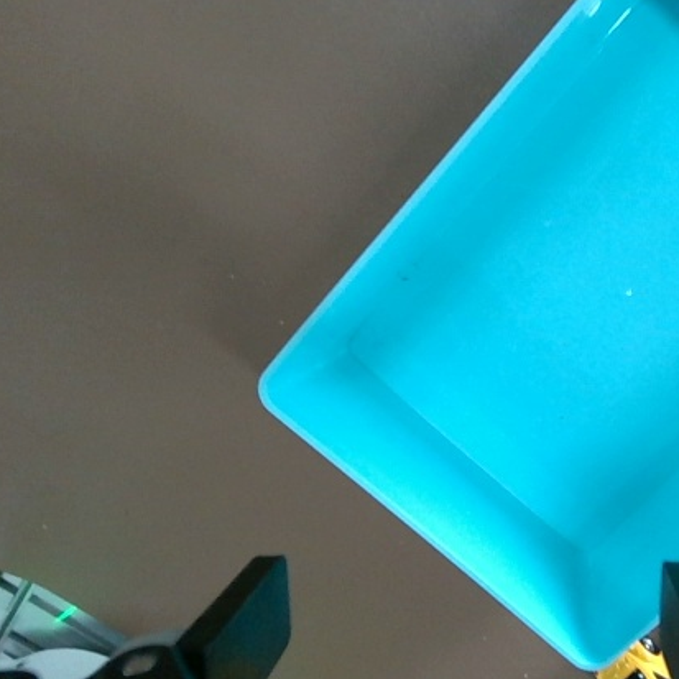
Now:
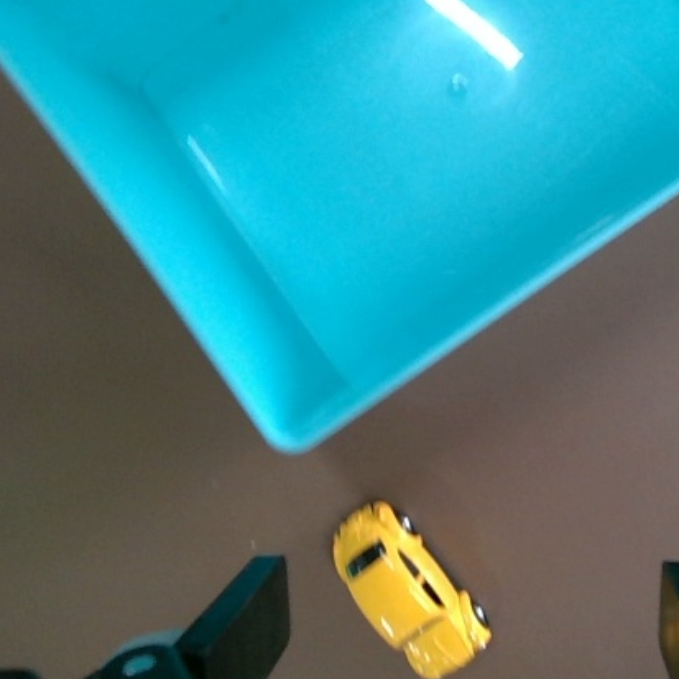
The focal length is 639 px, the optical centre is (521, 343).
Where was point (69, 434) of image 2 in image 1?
[360, 621]
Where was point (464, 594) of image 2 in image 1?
out of view
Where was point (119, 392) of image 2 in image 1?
[390, 584]
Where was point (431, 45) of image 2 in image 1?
[592, 259]
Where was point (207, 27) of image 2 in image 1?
[392, 287]
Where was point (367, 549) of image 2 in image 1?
[628, 676]
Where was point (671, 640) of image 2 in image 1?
on the gripper
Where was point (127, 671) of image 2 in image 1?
on the gripper
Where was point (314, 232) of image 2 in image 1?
[523, 436]
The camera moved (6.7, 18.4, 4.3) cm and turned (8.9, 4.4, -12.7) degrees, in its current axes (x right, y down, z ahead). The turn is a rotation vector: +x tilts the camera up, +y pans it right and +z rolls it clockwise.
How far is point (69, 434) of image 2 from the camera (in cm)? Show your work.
Match in image 1: (360, 621)
Lens distortion: small
Corrected for the turn = (360, 621) rotated by (-8.9, -4.4, 12.7) degrees = (215, 703)
Disparity in y = 703 - 434 = 269 px
Pixels from centre = 703 - 343 = 360 px
Depth = (focal length * move down - pixels from centre * move ahead) / disparity = (639 * 18.4 - 360 * 4.3) / 269 = (11757.6 - 1548) / 269 = 10209.6 / 269 = 38.0 cm
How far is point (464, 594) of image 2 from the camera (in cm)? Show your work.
Match in image 1: out of view, so can't triangulate
Estimated depth: about 37.3 cm
